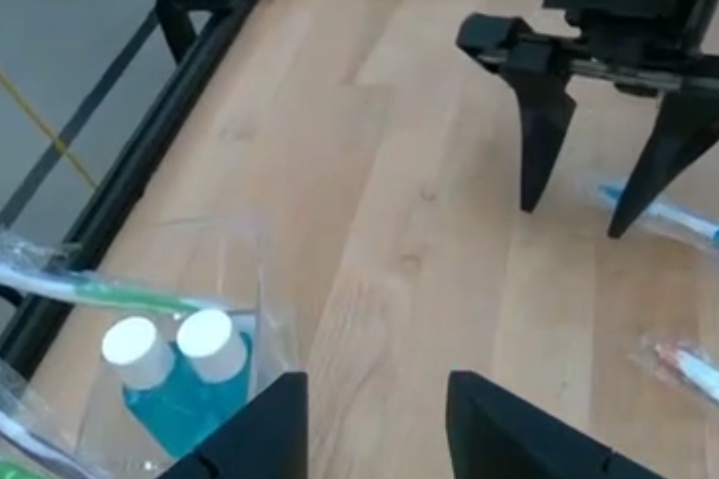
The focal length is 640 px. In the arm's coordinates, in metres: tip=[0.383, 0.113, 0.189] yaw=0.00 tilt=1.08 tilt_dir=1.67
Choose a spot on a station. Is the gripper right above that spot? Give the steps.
Station: at (373, 464)
Spot straight below the gripper: below the image
Gap right in the image ≈ -0.019 m
Gap up in the image ≈ 0.075 m
Image right, in the arm's axes = (cos(yaw), sin(yaw)) = (cos(0.00), sin(0.00)) = (1.000, 0.000)
Image up, in the arm's axes = (-sin(yaw), cos(yaw)) = (0.000, 1.000)
Move = gap right × image right + gap up × image up = -0.019 × (1.000, 0.000) + 0.075 × (0.000, 1.000) = (-0.019, 0.075) m
Goal = tip + move = (0.383, 0.113) + (-0.019, 0.075) = (0.364, 0.188) m
Distance to move = √((-0.019)² + 0.075²) = 0.077 m
Lined up (within 0.02 m)? 0.077 ≥ 0.02, so no
